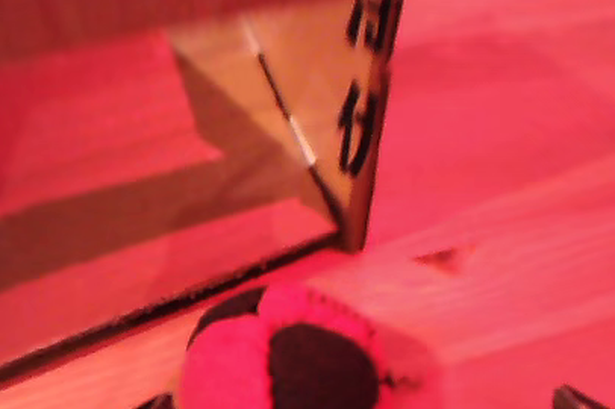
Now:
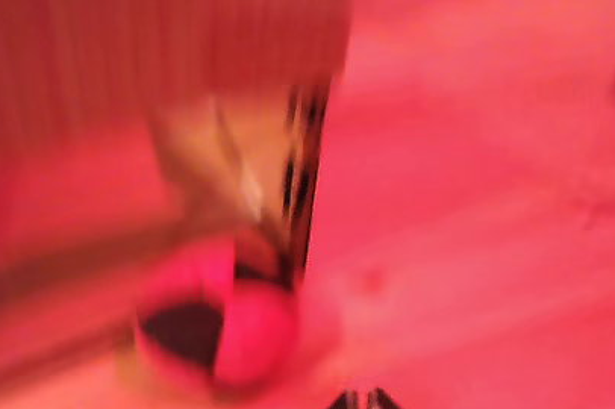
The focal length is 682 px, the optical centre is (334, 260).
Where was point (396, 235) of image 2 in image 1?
[472, 201]
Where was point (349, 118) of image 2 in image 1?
[412, 68]
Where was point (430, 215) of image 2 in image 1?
[514, 178]
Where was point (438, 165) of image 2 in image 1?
[520, 120]
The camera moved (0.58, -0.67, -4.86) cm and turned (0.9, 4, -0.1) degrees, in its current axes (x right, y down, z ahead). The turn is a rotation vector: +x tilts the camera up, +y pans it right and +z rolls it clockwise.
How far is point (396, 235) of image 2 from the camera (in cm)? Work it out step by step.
Same point in image 1: (472, 201)
Lens distortion: small
Without the rotation = (472, 201) rotated by (-0.9, -4, 0.1) degrees = (423, 213)
Disparity in x = 423 - 396 = 27 px
Pixels from centre = 423 - 334 = 89 px
Depth = (focal length * move right - pixels from centre * move ahead) / disparity = (682 * 0.58 - 89 * (-4.86)) / 27 = (395.56 - (-432.54)) / 27 = 828.1 / 27 = 30.7 cm
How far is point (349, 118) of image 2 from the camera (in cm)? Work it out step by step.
Same point in image 1: (412, 68)
Lens distortion: small
Without the rotation = (412, 68) rotated by (-0.9, -4, 0.1) degrees = (364, 81)
Disparity in y = 81 - 118 = -37 px
Pixels from centre = 81 - 260 = -179 px
Depth = (focal length * move down - pixels from centre * move ahead) / disparity = (682 * (-0.67) - (-179) * (-4.86)) / (-37) = (-456.94 - 869.94) / (-37) = -1326.88 / (-37) = 35.9 cm
